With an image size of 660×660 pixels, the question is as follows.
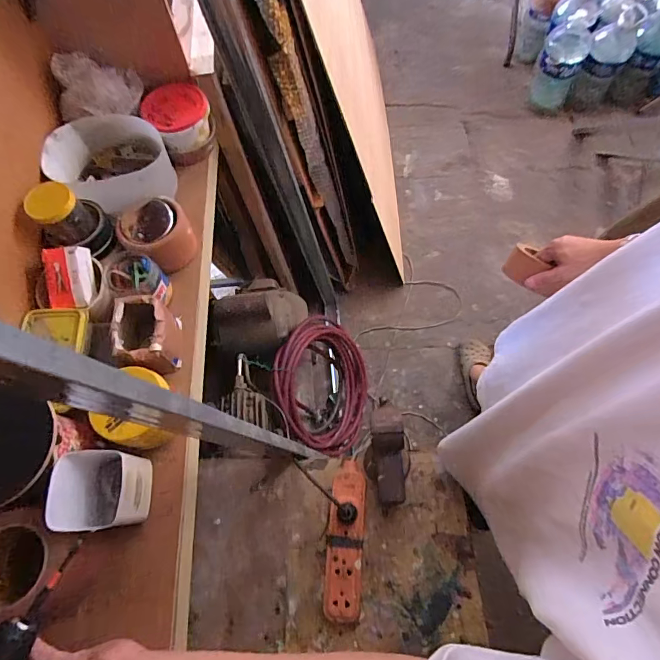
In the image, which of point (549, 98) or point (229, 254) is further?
point (549, 98)

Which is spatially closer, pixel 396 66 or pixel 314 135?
pixel 314 135

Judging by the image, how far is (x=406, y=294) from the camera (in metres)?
1.57

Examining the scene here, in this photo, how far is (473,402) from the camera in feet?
4.62

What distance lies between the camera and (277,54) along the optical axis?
2.380ft

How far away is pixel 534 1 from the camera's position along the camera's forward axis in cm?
182.9

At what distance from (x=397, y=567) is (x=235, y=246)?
0.94 metres

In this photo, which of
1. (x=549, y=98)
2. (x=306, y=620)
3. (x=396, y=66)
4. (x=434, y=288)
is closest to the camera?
(x=306, y=620)

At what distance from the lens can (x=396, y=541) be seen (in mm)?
664

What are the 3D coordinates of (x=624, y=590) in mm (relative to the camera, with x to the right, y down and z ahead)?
(167, 148, 244)

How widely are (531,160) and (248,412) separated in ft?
5.41

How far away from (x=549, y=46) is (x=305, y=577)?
6.664 feet

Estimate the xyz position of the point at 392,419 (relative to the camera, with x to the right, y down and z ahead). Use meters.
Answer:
(0.096, 0.138, 0.663)

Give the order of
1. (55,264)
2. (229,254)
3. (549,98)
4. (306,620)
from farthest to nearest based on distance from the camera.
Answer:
(549,98) > (229,254) > (306,620) > (55,264)

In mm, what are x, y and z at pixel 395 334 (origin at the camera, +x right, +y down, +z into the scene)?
(232, 15, 1523)

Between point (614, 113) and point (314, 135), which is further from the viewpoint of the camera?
point (614, 113)

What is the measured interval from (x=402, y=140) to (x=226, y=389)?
4.560 ft

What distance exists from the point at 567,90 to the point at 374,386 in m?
1.52

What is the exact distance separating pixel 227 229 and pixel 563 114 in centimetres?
160.6

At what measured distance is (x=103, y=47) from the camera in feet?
2.16

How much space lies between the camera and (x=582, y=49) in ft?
5.42

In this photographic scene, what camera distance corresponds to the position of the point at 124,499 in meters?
0.52

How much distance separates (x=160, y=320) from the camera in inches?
22.60
